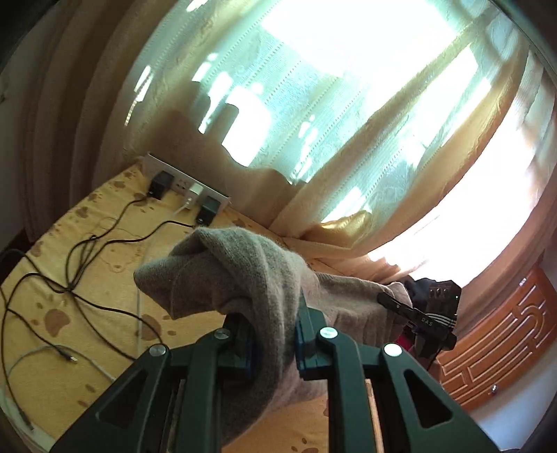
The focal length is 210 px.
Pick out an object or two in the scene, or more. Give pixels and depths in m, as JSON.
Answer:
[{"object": "power strip", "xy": [189, 185], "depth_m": 0.484}]

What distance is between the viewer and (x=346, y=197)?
1.655 feet

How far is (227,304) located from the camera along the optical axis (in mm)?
93

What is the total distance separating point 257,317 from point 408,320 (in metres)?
0.311

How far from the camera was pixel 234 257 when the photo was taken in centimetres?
9.0

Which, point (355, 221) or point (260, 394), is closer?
point (260, 394)

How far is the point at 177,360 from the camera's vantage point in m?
0.066

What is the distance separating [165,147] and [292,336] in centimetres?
59.3

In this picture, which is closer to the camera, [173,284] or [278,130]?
[173,284]

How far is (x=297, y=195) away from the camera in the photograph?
545 millimetres

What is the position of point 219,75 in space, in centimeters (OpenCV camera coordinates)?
(-13.1, -38.9, 39.3)

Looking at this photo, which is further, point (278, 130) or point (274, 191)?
point (274, 191)

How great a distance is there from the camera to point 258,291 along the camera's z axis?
8.2 cm

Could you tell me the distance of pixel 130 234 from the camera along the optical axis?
1.072ft

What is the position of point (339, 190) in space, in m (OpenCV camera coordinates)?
(0.158, -0.115, 0.495)

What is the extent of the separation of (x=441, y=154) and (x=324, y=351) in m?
0.599

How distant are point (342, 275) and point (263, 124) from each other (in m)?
0.545

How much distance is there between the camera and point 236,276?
0.088 m
